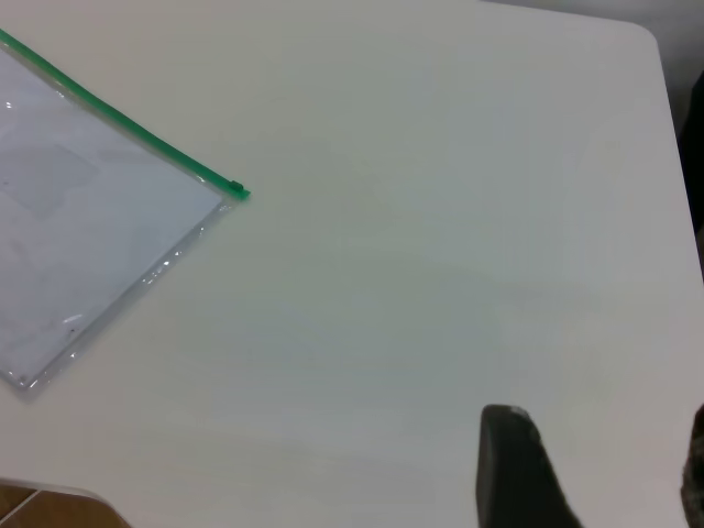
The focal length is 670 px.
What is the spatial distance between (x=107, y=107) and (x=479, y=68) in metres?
0.371

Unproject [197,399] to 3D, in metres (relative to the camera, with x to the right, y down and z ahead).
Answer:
(-0.109, 0.095, 0.491)

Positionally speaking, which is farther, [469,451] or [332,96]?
[332,96]

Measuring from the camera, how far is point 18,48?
0.670 m

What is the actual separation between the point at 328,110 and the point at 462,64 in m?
0.157

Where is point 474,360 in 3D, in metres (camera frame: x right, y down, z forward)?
(0.099, 0.070, 0.519)

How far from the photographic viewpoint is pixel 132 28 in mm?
692

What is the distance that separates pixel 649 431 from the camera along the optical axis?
0.495 m

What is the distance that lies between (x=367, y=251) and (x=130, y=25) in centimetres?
35.9

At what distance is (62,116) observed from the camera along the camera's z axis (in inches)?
24.44

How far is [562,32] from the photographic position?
736 mm

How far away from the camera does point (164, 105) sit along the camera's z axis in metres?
0.641

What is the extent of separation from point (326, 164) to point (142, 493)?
0.319 metres

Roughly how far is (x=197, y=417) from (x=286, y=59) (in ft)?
1.251

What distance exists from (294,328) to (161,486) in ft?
0.487

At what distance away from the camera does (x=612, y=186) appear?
2.036 feet

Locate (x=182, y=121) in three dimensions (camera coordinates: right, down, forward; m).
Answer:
(-0.154, -0.139, 0.631)

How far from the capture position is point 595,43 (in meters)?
0.729

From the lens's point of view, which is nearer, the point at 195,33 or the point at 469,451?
the point at 469,451

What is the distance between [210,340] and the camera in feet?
1.695
